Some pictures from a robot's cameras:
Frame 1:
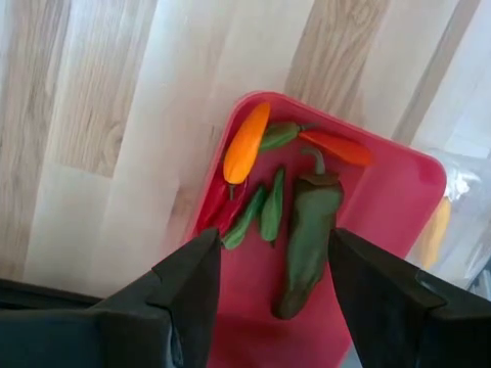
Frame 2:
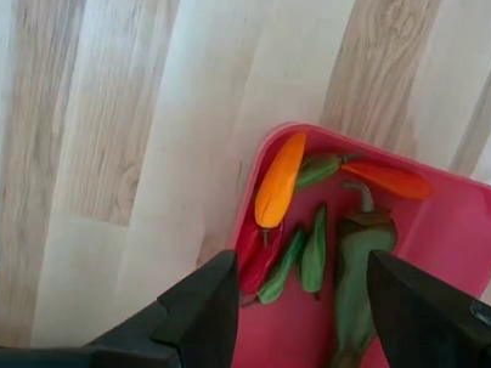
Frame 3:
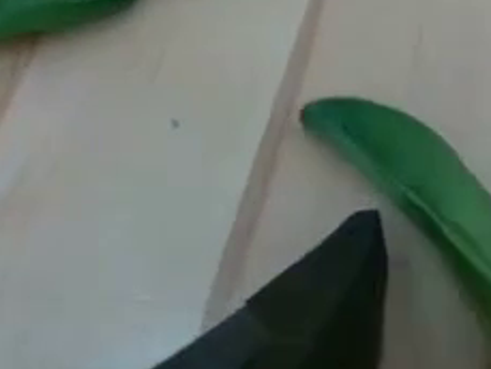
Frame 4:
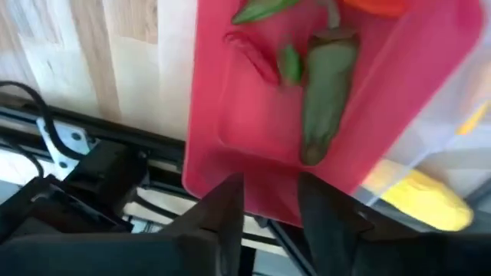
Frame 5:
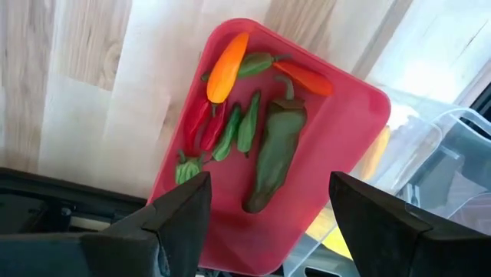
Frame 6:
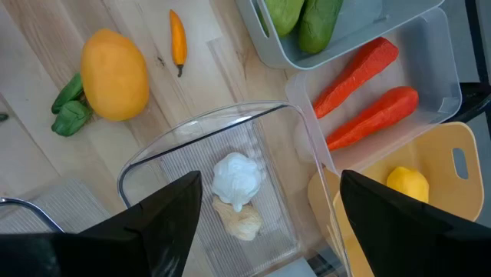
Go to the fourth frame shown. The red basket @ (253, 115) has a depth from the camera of 0.228 meters.
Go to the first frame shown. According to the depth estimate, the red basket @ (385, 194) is 0.221 meters from the camera.
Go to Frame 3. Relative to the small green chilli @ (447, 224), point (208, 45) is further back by 0.027 meters.
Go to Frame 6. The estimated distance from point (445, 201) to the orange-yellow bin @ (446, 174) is 0.039 meters.
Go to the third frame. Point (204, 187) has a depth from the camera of 0.115 meters.
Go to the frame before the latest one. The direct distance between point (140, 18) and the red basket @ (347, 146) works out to 0.175 meters.
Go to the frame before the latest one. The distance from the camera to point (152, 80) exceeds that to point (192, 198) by 0.114 meters.
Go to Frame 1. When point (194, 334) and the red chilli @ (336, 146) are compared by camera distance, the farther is the red chilli @ (336, 146).
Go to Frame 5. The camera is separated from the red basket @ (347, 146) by 0.184 meters.
